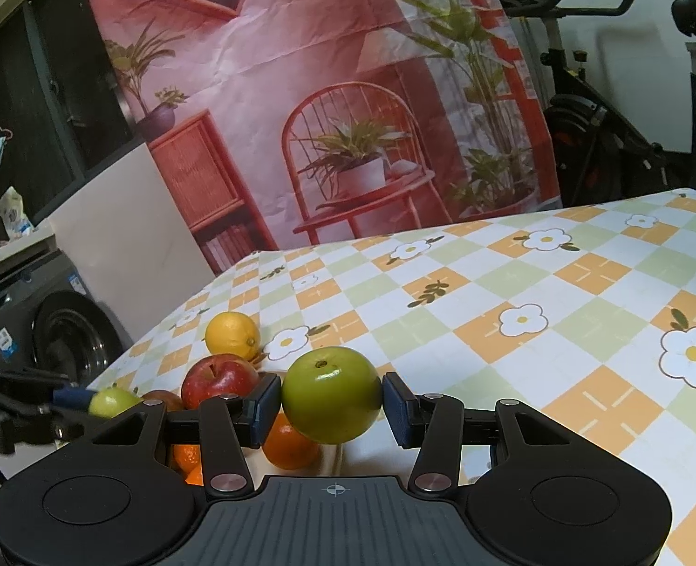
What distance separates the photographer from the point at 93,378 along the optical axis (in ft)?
3.45

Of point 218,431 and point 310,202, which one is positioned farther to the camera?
point 310,202

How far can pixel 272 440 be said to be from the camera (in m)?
0.18

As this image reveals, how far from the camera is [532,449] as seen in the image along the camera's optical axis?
6.2 cm

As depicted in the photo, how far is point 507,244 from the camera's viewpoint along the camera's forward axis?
36.6 cm

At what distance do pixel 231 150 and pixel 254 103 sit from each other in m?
0.15

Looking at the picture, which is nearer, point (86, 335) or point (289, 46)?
point (289, 46)

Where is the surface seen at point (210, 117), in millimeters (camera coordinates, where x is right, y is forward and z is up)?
(-381, 851, 474)

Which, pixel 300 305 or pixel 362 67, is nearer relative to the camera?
pixel 300 305

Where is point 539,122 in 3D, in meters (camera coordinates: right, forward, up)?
(0.693, 1.018, 0.582)

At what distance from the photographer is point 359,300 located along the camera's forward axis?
1.273 ft

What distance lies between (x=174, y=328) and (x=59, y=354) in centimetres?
99.9

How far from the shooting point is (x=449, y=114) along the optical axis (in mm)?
977

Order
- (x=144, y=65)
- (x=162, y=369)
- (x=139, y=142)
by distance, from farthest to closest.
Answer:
1. (x=139, y=142)
2. (x=144, y=65)
3. (x=162, y=369)

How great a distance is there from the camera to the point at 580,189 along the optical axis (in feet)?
3.57

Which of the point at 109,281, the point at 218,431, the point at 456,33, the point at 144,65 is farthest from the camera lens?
the point at 109,281

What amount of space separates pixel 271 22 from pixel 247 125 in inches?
13.18

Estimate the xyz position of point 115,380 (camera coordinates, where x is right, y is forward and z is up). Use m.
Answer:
(-0.375, 0.456, -0.155)

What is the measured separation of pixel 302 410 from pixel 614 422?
164mm

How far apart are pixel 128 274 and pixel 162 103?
0.75 m

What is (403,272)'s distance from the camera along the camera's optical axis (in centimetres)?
40.8

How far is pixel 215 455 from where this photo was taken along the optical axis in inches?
2.50

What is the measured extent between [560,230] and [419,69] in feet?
2.70
